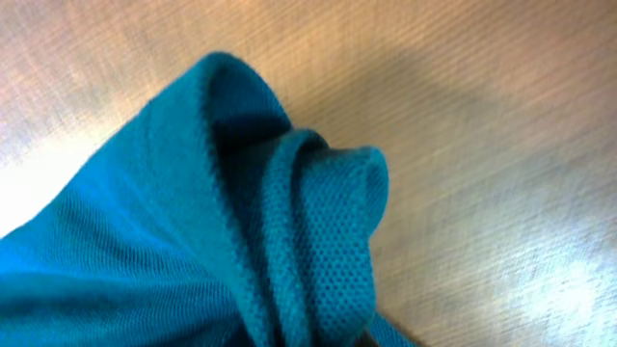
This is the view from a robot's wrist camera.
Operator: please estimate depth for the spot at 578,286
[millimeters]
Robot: Maybe 103 mm.
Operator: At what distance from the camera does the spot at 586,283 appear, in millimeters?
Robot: The spot at 586,283 sits about 102 mm away.
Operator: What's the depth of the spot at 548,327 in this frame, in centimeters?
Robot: That's 10.4 cm.
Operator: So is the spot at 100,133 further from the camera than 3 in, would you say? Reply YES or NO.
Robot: YES.
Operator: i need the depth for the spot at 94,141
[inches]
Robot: About 5.0 in from the camera.
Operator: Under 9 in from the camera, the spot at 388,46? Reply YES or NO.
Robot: YES.
